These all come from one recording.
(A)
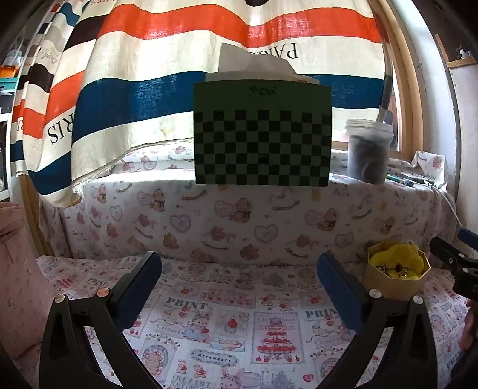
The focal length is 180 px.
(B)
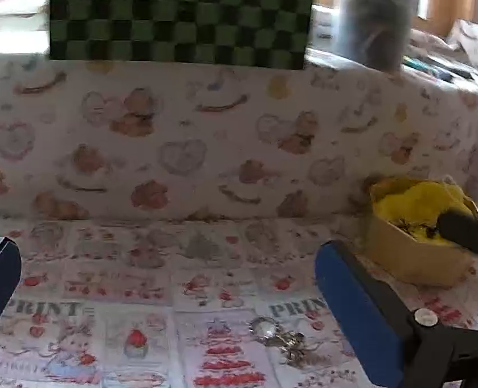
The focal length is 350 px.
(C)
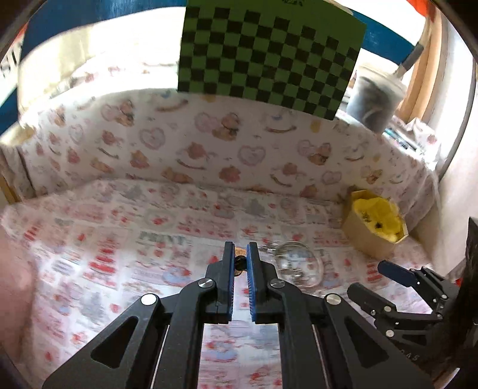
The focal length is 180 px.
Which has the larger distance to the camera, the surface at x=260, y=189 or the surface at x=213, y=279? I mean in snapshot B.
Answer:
The surface at x=260, y=189
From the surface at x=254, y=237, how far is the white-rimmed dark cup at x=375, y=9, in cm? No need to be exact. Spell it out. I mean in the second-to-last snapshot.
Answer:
Twenty-three centimetres
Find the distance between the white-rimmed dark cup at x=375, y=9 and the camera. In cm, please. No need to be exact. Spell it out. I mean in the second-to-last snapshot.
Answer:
Twenty-seven centimetres
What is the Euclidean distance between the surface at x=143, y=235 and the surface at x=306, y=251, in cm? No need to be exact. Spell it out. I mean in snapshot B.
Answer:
Thirteen centimetres
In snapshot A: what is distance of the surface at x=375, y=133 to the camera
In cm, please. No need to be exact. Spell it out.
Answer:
Twenty-two centimetres
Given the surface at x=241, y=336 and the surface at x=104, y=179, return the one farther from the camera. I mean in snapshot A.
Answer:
The surface at x=104, y=179
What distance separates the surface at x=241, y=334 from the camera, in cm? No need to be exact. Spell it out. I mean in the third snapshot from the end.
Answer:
Sixteen centimetres
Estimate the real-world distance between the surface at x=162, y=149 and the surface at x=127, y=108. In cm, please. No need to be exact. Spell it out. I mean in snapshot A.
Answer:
Sixteen centimetres
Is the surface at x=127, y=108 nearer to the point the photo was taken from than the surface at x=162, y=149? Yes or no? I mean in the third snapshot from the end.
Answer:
Yes
